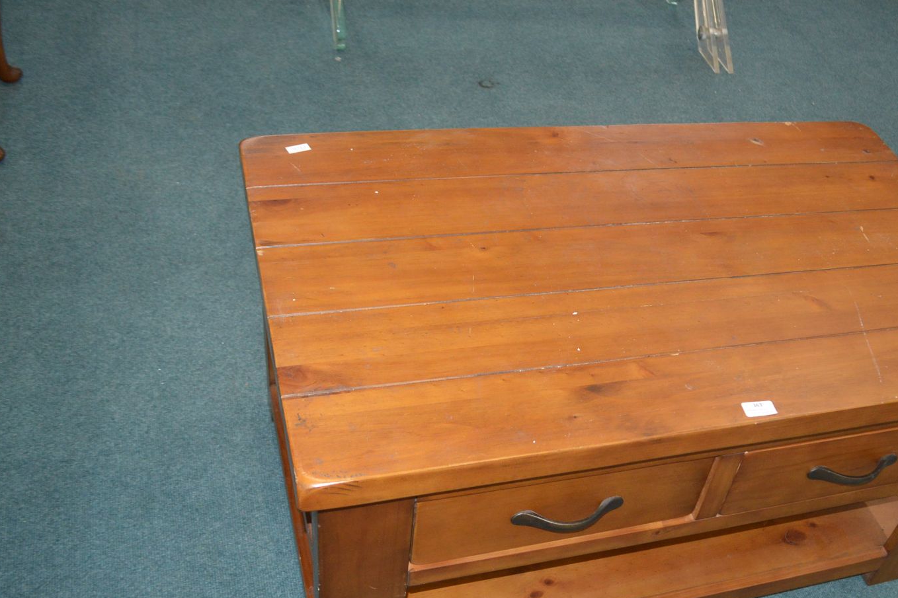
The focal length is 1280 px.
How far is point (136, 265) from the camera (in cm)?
213.0
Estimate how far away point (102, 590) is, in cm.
170.5
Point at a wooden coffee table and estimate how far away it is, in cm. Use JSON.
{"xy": [617, 376], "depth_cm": 150.1}
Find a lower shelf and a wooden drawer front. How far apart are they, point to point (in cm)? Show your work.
Lower shelf: pixel (638, 583), depth ≈ 174.3 cm
Wooden drawer front: pixel (556, 504), depth ≈ 149.6 cm
Difference in the image plane ≈ 16.8 cm
Depth difference = 174.3 − 149.6 = 24.7 cm
Distance = √(difference in the image plane² + depth difference²) = √(16.8² + 24.7²) = 29.9 cm
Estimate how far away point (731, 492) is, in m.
1.593
